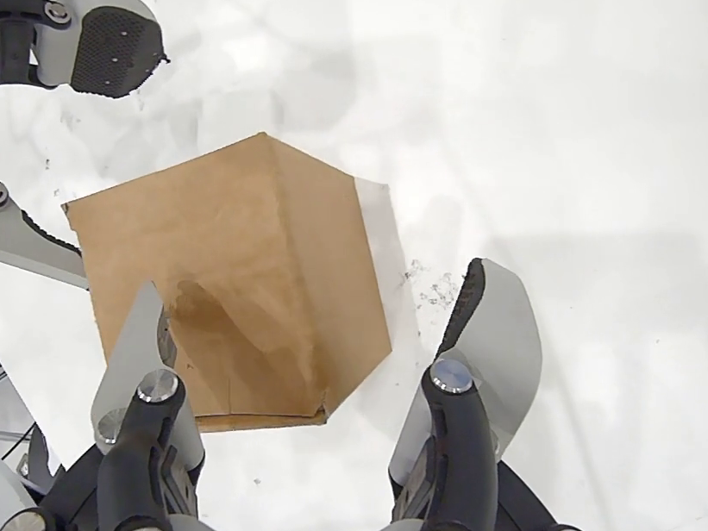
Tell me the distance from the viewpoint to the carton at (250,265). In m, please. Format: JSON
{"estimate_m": 0.120}
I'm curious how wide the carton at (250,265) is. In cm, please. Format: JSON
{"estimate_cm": 8.3}
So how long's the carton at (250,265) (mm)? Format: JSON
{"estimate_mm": 122}
